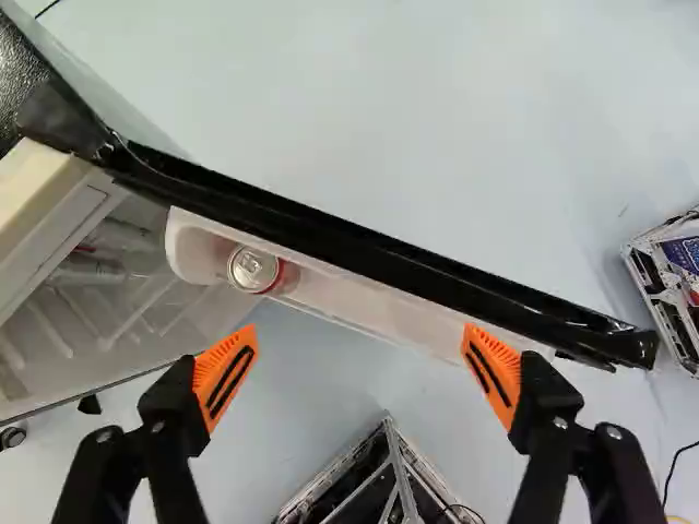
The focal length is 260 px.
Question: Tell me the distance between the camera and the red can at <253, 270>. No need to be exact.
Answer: 28cm

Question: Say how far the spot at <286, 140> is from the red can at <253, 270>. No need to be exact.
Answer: 95cm

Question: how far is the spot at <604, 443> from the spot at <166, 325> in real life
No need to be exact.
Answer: 89cm

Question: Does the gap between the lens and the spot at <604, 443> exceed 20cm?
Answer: nope

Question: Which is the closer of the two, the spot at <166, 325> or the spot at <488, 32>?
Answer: the spot at <166, 325>

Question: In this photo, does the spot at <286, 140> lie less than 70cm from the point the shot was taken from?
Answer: nope

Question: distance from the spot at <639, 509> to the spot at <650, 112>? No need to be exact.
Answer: 176cm

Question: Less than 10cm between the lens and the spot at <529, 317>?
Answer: nope

